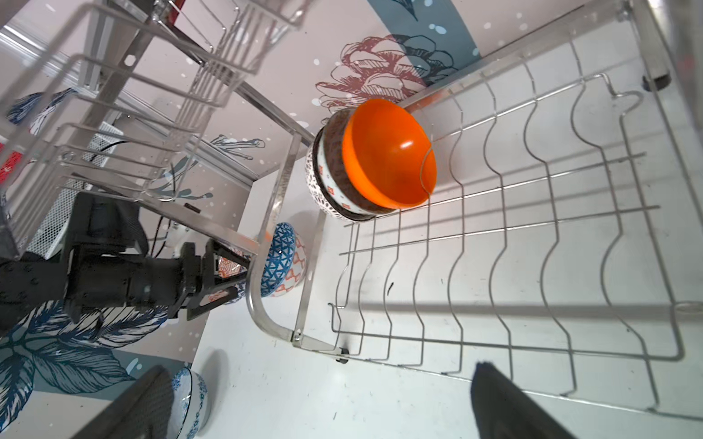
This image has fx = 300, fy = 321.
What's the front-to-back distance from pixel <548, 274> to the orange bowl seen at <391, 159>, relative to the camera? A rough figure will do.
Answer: 7 cm
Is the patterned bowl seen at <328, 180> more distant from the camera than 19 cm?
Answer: Yes
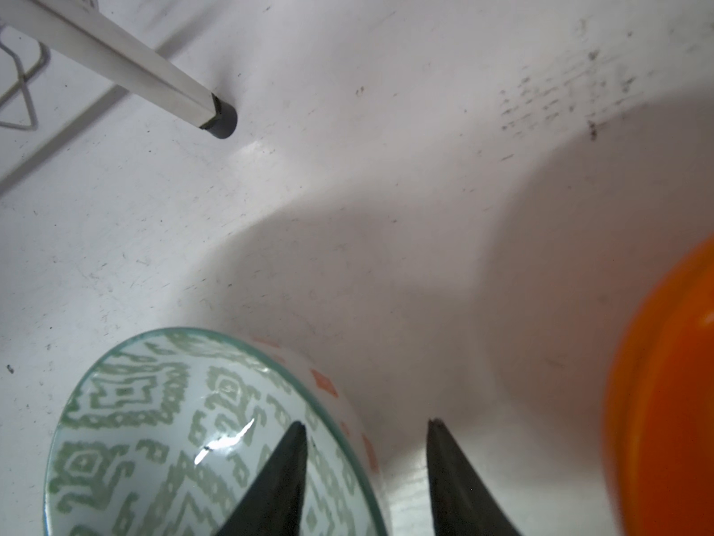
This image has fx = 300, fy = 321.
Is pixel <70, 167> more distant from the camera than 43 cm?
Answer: No
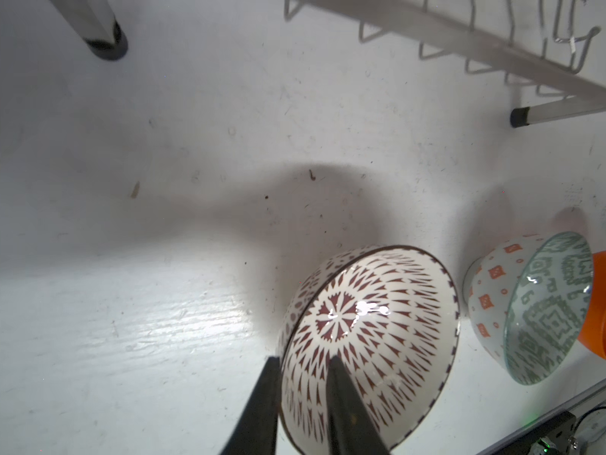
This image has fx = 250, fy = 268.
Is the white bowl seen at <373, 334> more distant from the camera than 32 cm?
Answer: No
